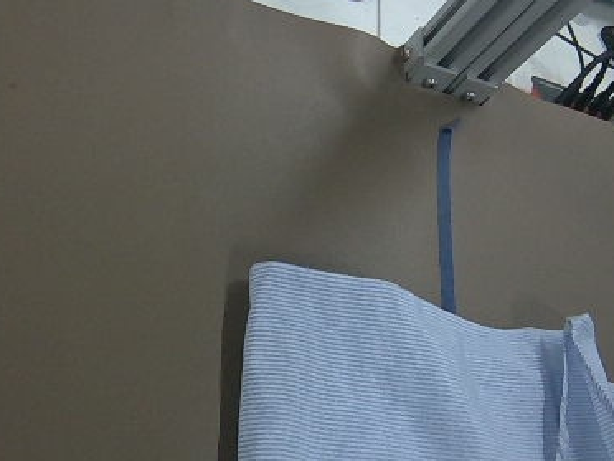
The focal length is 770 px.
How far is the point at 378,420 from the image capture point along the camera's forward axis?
0.417m

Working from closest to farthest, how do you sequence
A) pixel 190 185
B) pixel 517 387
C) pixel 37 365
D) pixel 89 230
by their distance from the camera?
pixel 37 365 → pixel 89 230 → pixel 190 185 → pixel 517 387

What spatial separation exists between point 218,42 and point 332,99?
0.272ft

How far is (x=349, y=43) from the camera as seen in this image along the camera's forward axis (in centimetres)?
53.6

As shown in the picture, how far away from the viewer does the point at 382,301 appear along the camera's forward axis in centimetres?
44.5

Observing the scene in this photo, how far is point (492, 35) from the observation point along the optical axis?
49.7cm

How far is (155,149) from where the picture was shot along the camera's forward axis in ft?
1.441

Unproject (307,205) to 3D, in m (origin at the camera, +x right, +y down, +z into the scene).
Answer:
(0.000, -0.015, 0.469)

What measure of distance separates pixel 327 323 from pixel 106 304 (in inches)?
4.80

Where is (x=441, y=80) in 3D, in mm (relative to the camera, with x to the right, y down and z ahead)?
(92, -103, 537)

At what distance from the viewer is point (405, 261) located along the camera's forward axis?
0.483 m

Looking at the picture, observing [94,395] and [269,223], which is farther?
[269,223]

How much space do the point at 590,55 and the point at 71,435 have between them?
64.0cm

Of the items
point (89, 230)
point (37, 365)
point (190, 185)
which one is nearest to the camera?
point (37, 365)

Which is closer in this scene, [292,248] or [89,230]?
[89,230]

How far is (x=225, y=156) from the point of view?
18.01 inches

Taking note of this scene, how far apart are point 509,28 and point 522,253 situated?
0.147m

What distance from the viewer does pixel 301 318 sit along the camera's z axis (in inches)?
16.62

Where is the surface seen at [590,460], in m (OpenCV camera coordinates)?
(0.169, 0.137, 0.463)

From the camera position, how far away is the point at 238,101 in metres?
0.478

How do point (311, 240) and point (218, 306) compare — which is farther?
point (311, 240)

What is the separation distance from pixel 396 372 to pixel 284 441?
0.082 meters

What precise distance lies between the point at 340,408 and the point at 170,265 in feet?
0.394
